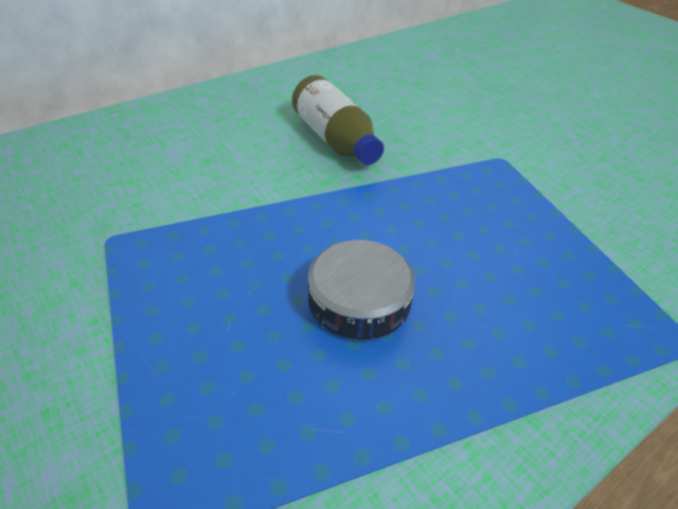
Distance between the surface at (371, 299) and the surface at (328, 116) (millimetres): 258
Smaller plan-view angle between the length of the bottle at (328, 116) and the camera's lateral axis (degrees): 60
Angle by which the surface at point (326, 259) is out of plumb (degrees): 89
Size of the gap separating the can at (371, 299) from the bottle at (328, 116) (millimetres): 136
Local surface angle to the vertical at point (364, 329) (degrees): 0
